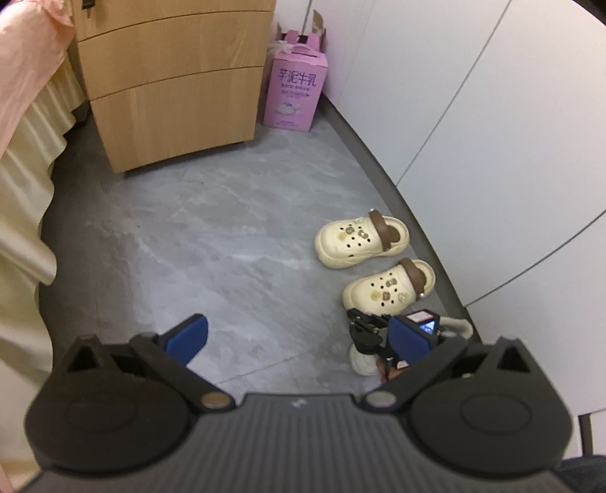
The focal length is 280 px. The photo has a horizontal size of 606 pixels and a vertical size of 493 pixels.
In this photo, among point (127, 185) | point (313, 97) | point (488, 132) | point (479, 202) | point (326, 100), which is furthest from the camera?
point (326, 100)

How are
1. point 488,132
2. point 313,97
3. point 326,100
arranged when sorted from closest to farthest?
1. point 488,132
2. point 313,97
3. point 326,100

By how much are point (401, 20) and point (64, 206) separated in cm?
98.4

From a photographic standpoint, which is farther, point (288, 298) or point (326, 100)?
point (326, 100)

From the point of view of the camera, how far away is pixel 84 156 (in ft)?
2.133

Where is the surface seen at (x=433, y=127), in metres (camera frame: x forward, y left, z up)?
(0.522, -0.287, 0.272)

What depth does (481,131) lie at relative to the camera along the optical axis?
0.419 m

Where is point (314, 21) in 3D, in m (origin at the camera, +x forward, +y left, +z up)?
(0.720, -0.044, 0.785)

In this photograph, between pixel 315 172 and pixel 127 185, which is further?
pixel 315 172

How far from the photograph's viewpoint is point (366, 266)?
67.0 cm

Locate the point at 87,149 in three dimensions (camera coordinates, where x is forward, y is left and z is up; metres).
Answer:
(0.666, 0.686, 0.332)

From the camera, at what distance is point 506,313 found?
46.1cm

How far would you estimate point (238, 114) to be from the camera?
0.634 meters

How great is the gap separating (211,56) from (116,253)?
48.1cm

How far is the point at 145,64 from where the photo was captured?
40.1 cm

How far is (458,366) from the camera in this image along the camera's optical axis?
8.1 centimetres

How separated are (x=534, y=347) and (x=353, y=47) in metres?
0.883

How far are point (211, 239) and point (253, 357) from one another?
10.87 inches

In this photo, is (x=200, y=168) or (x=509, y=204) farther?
(x=200, y=168)

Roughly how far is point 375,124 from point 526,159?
1.422 feet

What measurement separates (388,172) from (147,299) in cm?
65.9

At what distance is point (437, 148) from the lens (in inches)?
21.08

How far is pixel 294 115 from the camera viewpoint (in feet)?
2.657
